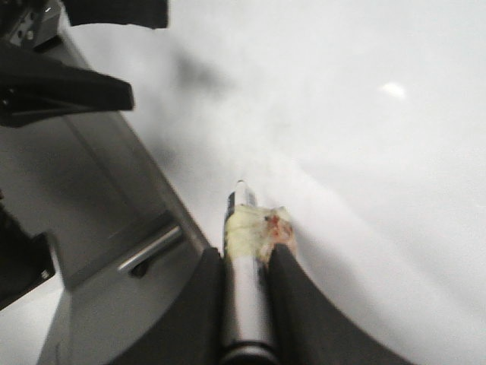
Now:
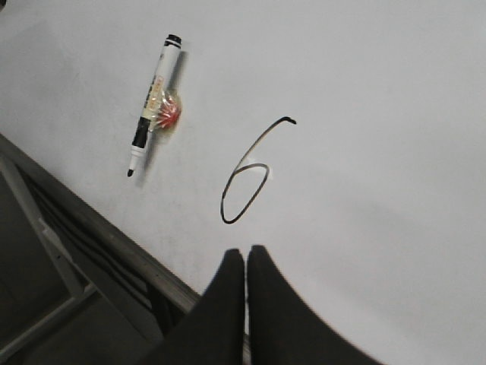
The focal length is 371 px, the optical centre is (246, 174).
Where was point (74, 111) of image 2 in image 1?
[160, 75]
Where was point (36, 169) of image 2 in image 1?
[128, 136]
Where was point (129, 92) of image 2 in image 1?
[215, 60]
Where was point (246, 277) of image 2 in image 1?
on the gripper
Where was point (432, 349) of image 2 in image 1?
out of view
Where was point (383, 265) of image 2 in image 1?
out of view
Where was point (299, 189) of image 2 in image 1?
[441, 267]
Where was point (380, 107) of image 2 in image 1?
out of view
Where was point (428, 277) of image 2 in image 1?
out of view
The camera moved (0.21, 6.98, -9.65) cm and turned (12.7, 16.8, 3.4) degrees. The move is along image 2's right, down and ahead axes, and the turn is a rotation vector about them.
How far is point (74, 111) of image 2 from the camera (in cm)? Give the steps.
In image 1: (160, 75)
Lens distortion: small
Corrected for the turn = (160, 75) rotated by (-12.7, -16.8, -3.4) degrees = (34, 162)
Disparity in y = 162 - 111 = 51 px
Pixels from centre = 162 - 174 = -12 px
Depth = (focal length * move down - pixels from centre * move ahead) / disparity = (371 * 6.98 - (-12) * (-9.65)) / 51 = (2589.58 - 115.8) / 51 = 2473.78 / 51 = 48.5 cm
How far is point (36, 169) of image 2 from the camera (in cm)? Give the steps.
In image 1: (128, 136)
Lens distortion: small
Corrected for the turn = (128, 136) rotated by (-12.7, -16.8, -3.4) degrees = (-10, 232)
Disparity in y = 232 - 169 = 63 px
Pixels from centre = 232 - 174 = 58 px
Depth = (focal length * move down - pixels from centre * move ahead) / disparity = (371 * 6.98 - 58 * (-9.65)) / 63 = (2589.58 - (-559.7)) / 63 = 3149.28 / 63 = 50.0 cm
